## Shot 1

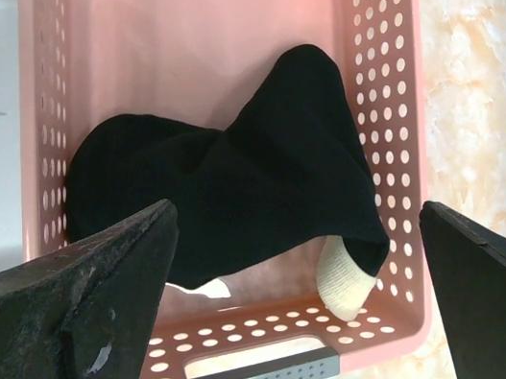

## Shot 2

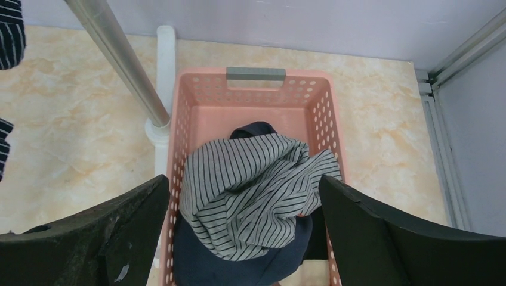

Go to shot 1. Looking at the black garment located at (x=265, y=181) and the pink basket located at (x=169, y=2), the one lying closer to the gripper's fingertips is the black garment.
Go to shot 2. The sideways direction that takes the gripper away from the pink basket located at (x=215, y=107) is right.
